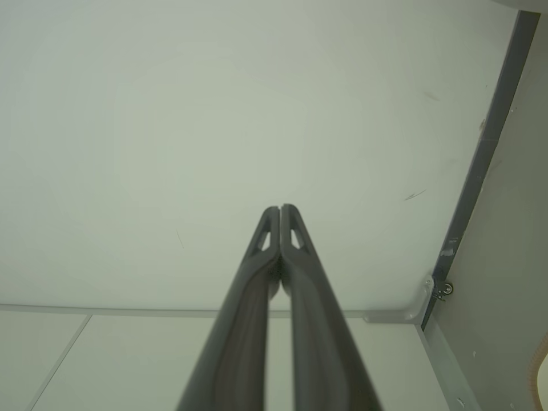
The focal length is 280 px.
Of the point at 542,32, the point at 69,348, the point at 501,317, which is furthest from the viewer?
the point at 69,348

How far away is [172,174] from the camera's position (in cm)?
76.9

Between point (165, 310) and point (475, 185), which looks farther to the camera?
point (165, 310)

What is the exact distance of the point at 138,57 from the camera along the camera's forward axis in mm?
624

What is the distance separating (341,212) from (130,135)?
0.599 m

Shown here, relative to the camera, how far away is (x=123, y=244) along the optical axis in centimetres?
89.0

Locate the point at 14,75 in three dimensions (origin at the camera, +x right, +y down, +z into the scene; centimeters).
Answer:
(-59.4, -29.8, 63.6)

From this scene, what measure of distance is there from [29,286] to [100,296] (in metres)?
0.270

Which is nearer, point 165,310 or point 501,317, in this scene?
point 501,317

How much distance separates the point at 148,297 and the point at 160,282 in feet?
0.337

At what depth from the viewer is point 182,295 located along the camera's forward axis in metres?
1.008

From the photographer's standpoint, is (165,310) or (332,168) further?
(165,310)

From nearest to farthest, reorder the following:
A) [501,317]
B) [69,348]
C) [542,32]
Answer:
[542,32] → [501,317] → [69,348]

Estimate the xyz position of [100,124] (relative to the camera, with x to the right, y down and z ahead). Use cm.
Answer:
(-42.7, -19.8, 69.8)

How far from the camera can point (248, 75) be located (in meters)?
0.649

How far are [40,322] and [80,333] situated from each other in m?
0.179

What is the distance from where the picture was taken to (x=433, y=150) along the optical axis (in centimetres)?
73.6

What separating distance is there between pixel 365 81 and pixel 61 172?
0.811 metres

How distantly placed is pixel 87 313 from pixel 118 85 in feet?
2.854

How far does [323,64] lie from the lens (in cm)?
63.7

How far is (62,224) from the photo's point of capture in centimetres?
85.2

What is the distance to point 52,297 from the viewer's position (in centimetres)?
103.3

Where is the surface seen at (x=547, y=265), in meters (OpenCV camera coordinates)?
(0.565, 0.124, 0.574)
